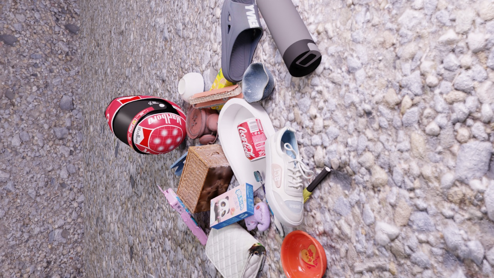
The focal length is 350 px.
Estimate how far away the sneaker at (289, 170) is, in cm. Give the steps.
Edges: (288, 126), (290, 226)
True span across the line of sight ≈ 23.1 cm
Span in the image = √((290 - 288)² + (226 - 126)²) = 100 px
Distance from the camera = focal length · true span / span in the image = 350 · 23.1 / 100 = 80.9 cm
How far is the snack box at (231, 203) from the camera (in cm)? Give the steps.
Edges: (210, 216), (253, 197)
True span across the line of sight ≈ 13.4 cm
Span in the image = √((253 - 210)² + (216 - 197)²) = 47 px
Distance from the camera = focal length · true span / span in the image = 350 · 13.4 / 47 = 99.8 cm
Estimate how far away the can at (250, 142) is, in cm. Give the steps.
Edges: (247, 118), (259, 158)
True span across the line of sight ≈ 10.7 cm
Span in the image = √((259 - 247)² + (158 - 118)²) = 42 px
Distance from the camera = focal length · true span / span in the image = 350 · 10.7 / 42 = 89.2 cm
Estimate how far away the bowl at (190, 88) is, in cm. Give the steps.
Edges: (188, 73), (188, 102)
True span across the line of sight ≈ 10.6 cm
Span in the image = 102 - 73 = 29 px
Distance from the camera = focal length · true span / span in the image = 350 · 10.6 / 29 = 127.9 cm
